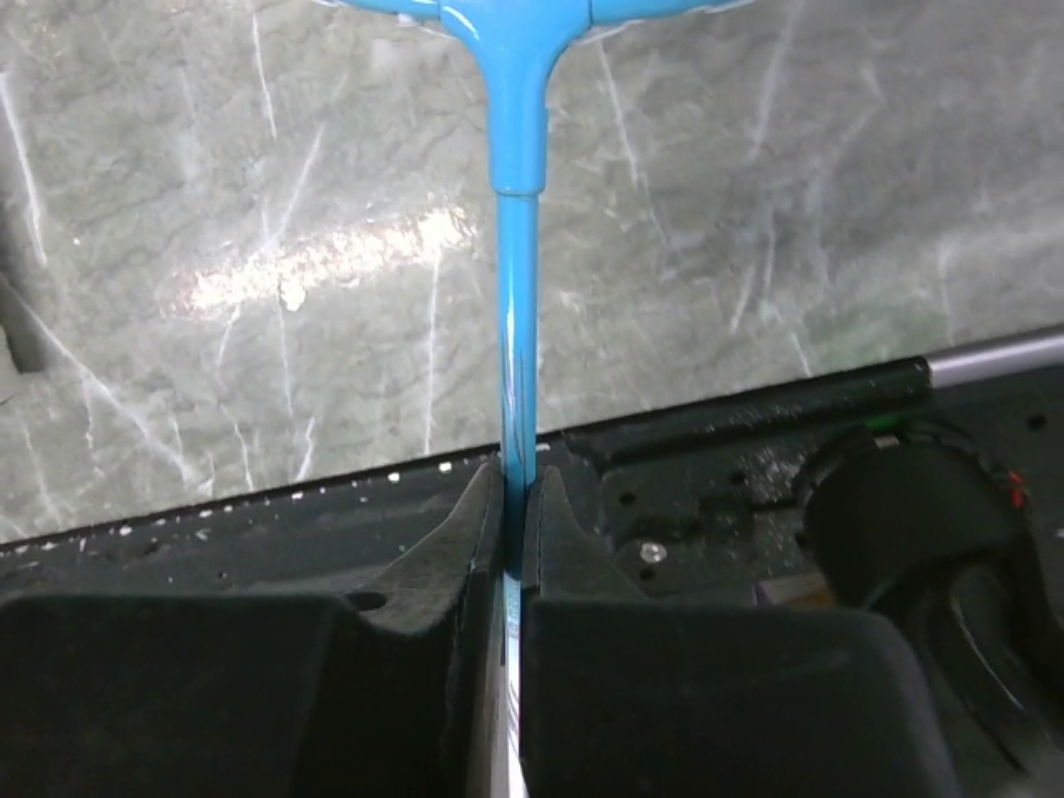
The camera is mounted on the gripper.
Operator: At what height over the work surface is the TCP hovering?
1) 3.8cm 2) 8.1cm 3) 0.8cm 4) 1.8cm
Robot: 2
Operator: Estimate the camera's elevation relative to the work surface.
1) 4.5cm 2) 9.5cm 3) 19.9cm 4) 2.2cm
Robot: 3
